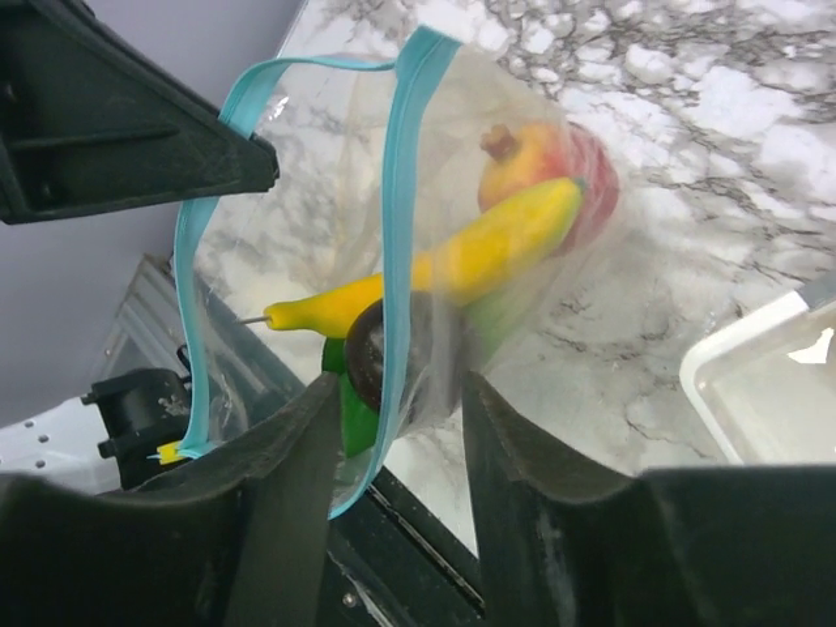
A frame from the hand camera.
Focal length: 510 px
**Question:** How far is the dark round fruit at column 363, row 362 beyond where the jaws currently end, along the gripper axis? Roughly is fine.
**Answer:** 6 cm.

**Question:** How far left/right must the TCP travel to sit in line with the dark round fruit at column 363, row 362? Roughly is fine.
**Answer:** 2 cm left.

